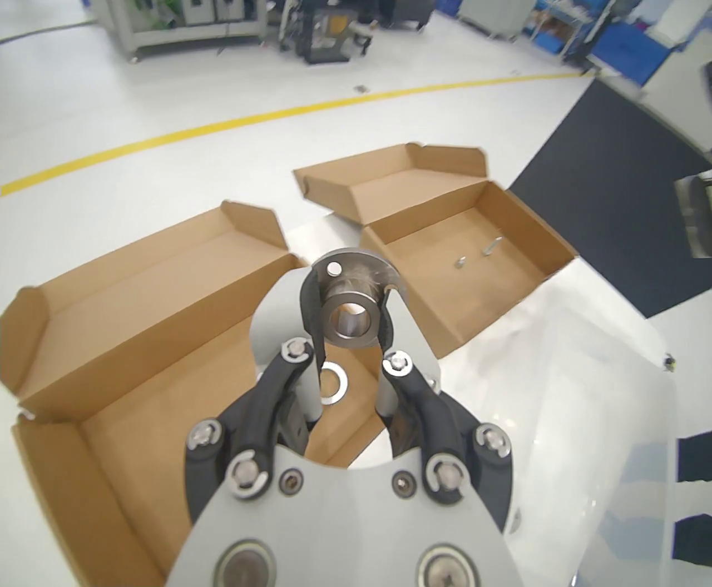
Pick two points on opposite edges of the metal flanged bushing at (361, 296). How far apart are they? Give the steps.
Physical span ≈ 5.1 cm
Edge pixels: (354, 248), (369, 345)
Span in the image = √((369 - 354)² + (345 - 248)²) = 98 px
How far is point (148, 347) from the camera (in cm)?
27.8
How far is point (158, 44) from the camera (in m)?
2.02
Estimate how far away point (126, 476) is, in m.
0.25
